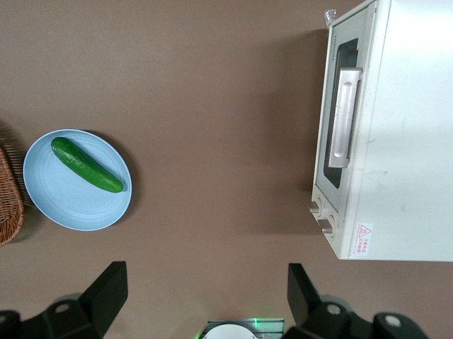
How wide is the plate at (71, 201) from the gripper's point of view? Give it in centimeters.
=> 22.5 cm.
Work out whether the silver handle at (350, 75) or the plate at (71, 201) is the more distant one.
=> The plate.
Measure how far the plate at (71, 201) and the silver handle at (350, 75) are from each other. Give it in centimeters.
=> 58.8 cm.
